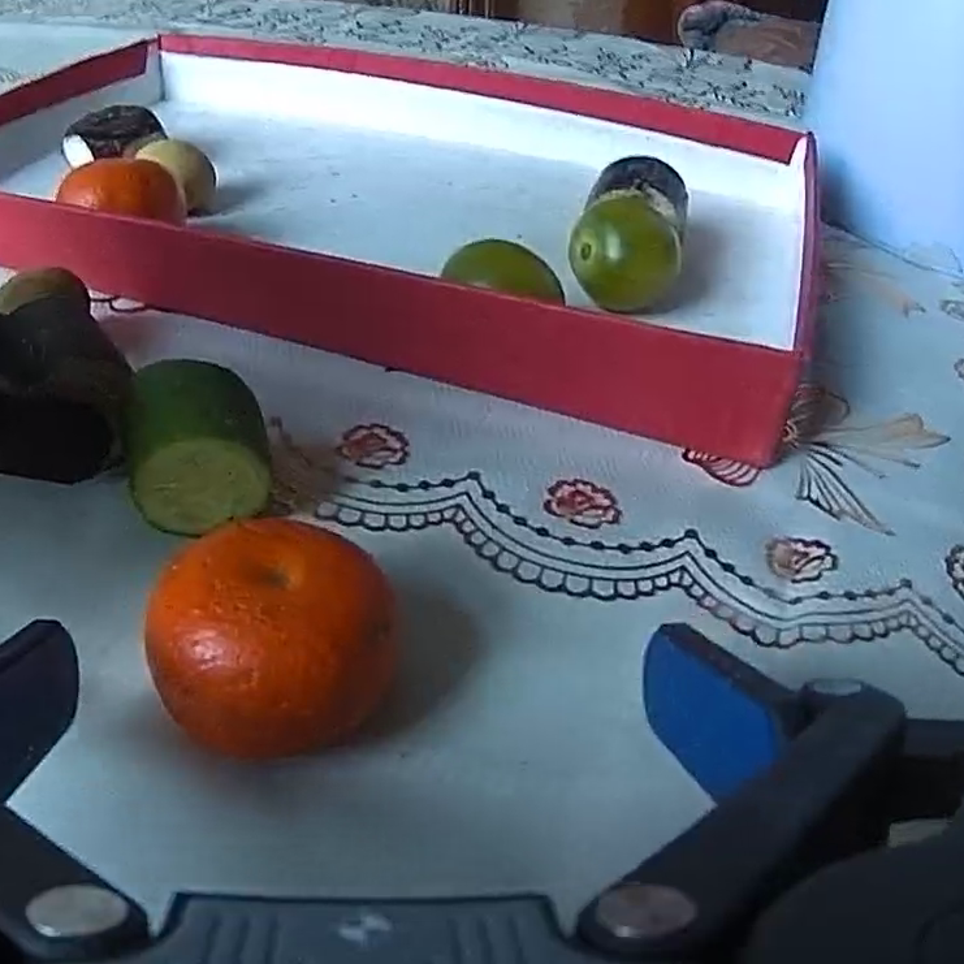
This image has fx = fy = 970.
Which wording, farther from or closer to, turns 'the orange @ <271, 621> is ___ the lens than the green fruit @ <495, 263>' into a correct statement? closer to
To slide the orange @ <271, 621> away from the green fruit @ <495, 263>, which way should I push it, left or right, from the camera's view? left
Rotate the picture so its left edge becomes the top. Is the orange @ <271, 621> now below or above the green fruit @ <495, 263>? above
